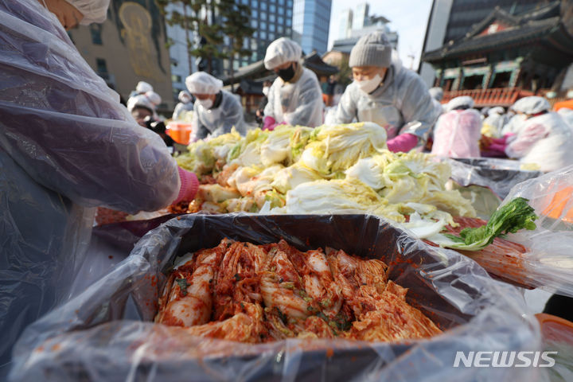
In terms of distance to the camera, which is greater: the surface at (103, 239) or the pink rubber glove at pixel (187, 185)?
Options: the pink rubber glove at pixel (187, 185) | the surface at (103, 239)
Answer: the pink rubber glove at pixel (187, 185)
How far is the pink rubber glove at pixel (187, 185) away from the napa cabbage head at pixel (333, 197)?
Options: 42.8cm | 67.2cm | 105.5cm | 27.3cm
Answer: 42.8cm
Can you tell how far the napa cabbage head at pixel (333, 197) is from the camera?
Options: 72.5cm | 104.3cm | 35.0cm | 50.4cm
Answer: 72.5cm
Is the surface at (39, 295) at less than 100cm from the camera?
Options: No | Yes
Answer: Yes
